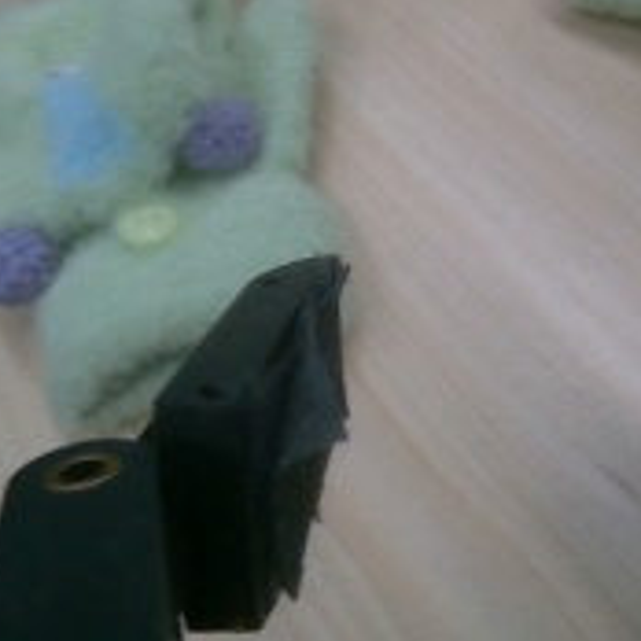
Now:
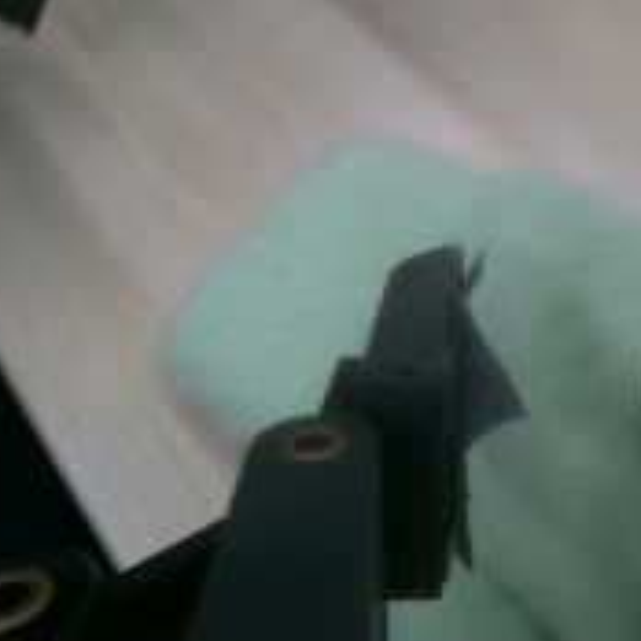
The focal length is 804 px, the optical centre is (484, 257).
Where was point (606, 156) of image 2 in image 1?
[348, 58]
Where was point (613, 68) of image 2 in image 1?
out of view
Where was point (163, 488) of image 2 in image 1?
out of view
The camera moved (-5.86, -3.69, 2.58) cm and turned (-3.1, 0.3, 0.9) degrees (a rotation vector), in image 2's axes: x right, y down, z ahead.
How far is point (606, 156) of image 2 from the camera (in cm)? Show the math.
Match in image 1: (348, 58)
Lens distortion: small
With the camera's turn undone = (348, 58) rotated by (3.1, -0.3, -0.9) degrees = (338, 13)
Shift in x = 338 − 606 = -268 px
Pixels from centre = 338 − 484 = -146 px
Depth = (focal length × move right − pixels from centre × move ahead) / shift = (804 × (-5.86) − (-146) × 2.58) / (-268) = (-4711.44 − (-376.68)) / (-268) = -4334.76 / (-268) = 16.2 cm
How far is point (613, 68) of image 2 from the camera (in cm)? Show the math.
Match in image 1: out of view, so can't triangulate
Depth ≈ 17.2 cm
